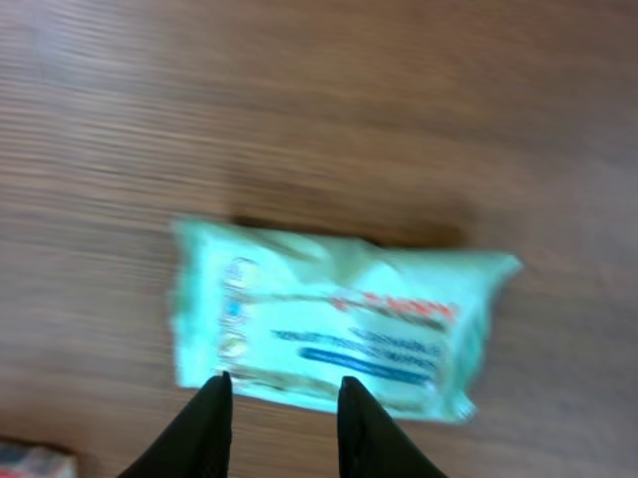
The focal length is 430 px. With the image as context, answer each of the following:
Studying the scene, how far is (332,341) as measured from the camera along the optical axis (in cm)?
16.1

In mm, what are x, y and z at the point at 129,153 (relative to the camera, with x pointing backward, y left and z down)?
(-166, 76, -34)

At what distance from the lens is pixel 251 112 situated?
0.162m

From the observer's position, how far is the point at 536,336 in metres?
0.193

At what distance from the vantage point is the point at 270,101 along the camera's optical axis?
161mm

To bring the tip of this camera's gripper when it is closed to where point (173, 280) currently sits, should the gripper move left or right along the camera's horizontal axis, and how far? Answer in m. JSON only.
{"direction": "left", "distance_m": 0.055}

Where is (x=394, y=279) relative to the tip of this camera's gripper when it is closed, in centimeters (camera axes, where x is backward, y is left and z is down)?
(-5.9, -3.4, -2.0)

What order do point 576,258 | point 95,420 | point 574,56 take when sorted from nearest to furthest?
1. point 574,56
2. point 576,258
3. point 95,420

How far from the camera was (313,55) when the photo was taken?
15.6cm

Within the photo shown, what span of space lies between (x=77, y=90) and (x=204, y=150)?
0.053m

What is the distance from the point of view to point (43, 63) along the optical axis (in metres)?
0.155

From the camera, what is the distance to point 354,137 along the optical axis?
16.6cm

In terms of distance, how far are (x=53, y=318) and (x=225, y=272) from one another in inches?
3.87

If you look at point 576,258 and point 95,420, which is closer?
point 576,258

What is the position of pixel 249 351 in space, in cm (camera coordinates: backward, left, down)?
(-16.3, 2.7, 4.3)

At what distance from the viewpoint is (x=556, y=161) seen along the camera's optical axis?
6.69 inches

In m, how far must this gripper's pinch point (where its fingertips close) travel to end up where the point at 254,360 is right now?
0.073

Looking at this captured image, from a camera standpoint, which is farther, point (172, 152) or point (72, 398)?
point (72, 398)

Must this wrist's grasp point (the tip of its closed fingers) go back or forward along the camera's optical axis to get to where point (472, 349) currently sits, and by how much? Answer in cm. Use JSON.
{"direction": "forward", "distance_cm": 7.0}

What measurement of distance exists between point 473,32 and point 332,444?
0.187 metres

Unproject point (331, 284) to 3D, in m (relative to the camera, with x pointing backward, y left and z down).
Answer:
(-0.153, -0.004, 0.016)

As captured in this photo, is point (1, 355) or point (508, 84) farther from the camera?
point (1, 355)

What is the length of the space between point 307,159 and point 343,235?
0.034 meters

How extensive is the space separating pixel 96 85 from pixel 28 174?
48 millimetres

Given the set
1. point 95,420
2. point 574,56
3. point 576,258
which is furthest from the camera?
point 95,420

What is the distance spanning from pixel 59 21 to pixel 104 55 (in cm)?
2.0

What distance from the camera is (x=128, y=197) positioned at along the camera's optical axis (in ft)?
0.562
